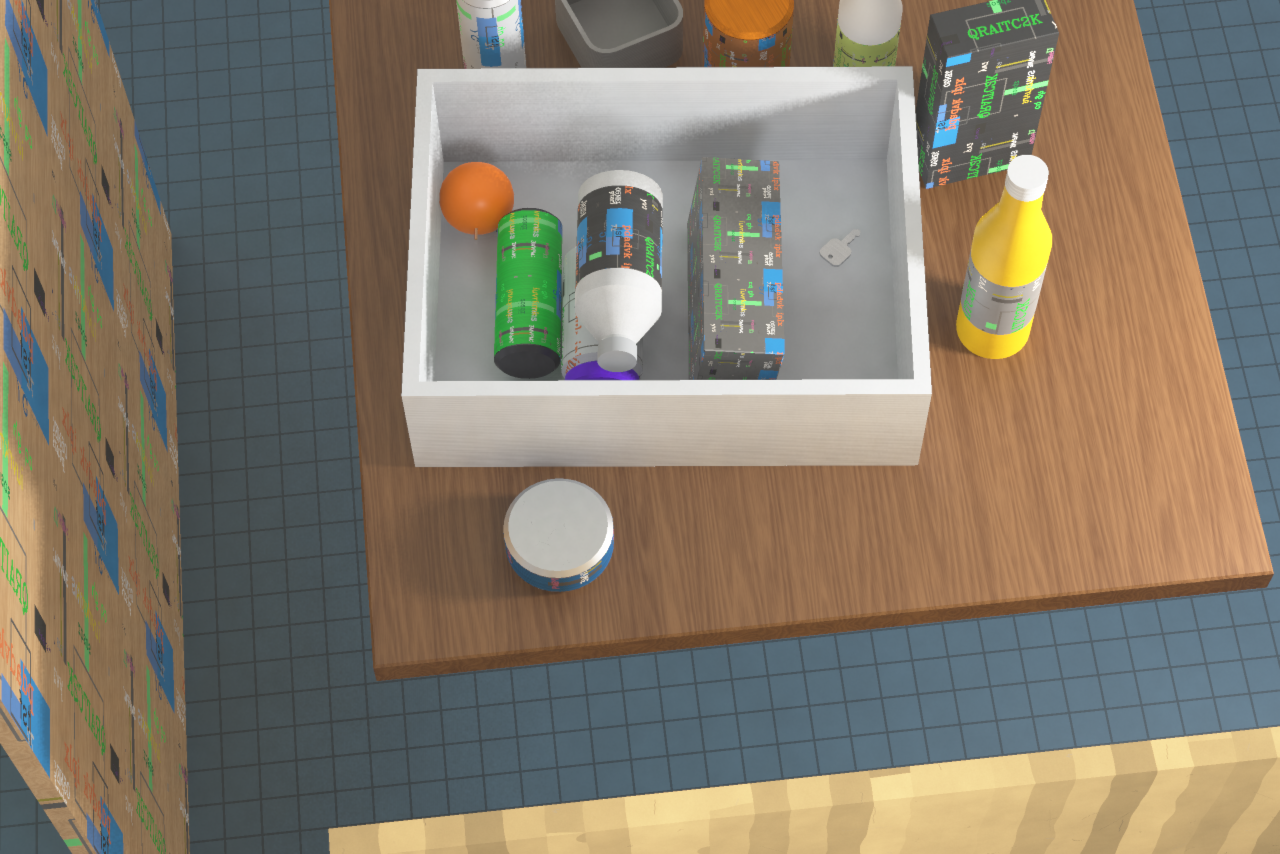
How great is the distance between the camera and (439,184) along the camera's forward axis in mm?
2139

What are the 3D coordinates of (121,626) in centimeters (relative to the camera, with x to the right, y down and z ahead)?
(-50.3, 19.3, 249.7)

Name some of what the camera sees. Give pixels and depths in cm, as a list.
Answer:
- box (982, 88): 205.3 cm

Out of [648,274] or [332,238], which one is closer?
[648,274]

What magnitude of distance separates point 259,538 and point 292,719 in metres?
0.228

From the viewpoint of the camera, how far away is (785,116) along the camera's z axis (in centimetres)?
212.1

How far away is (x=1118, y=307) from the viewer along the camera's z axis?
211.3cm

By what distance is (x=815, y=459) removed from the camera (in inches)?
80.28

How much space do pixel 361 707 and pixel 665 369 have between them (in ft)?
3.020

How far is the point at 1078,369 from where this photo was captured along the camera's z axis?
2.087m

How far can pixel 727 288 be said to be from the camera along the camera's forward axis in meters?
2.001

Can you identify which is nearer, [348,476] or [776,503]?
[776,503]

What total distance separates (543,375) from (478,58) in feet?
0.953

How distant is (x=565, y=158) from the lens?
2176 millimetres

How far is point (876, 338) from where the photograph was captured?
209.8 centimetres

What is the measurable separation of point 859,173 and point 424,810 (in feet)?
3.256

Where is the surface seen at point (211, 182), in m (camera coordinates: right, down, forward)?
(-0.531, -0.303, 3.189)
